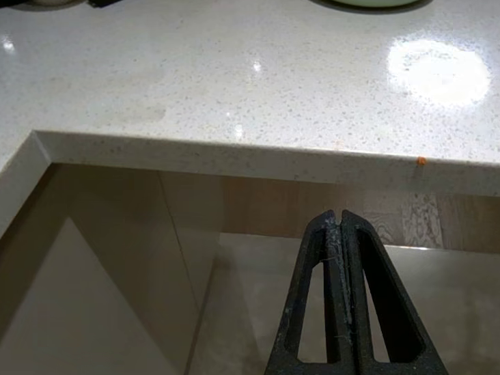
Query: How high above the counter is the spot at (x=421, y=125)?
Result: It's 0.0 inches up.
